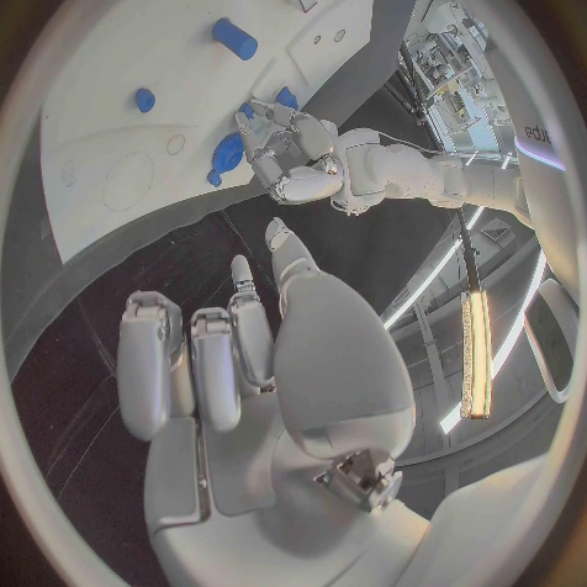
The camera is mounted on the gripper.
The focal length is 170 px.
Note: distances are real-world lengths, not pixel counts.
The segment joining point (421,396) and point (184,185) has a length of 270.7cm.
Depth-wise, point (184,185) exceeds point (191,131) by 6.5cm.
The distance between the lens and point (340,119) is 48.6cm.
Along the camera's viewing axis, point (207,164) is 21.5cm out.
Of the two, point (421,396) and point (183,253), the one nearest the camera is point (183,253).
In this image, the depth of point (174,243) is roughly 67.4cm.
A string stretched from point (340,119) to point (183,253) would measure 84.4cm.
